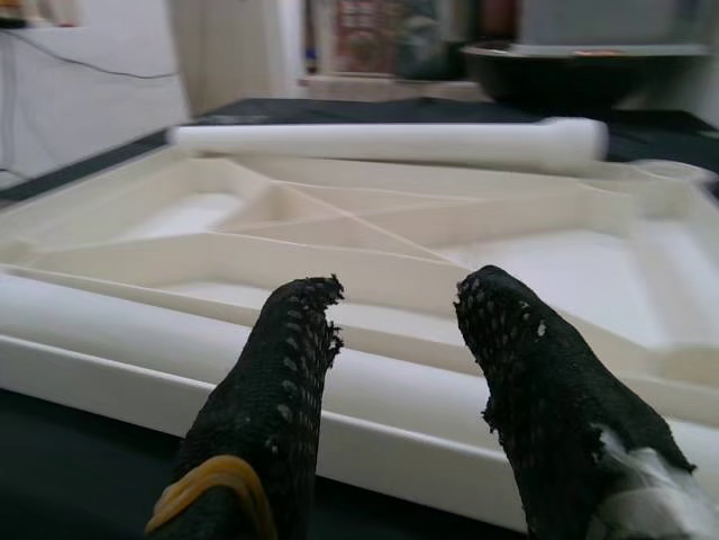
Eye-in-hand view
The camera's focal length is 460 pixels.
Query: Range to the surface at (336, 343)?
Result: Close to 10.0cm.
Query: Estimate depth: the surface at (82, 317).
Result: The camera is 19.4cm from the surface at (82, 317).
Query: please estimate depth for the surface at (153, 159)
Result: That's 44.0cm.
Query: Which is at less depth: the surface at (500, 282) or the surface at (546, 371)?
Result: The closer one is the surface at (546, 371).
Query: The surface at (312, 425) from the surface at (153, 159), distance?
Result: Approximately 43.8cm.
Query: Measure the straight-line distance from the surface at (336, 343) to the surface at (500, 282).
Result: approx 3.7cm
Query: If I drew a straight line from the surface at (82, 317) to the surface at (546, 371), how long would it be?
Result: That's roughly 19.4cm.
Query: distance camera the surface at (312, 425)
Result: Depth: 6.8cm.
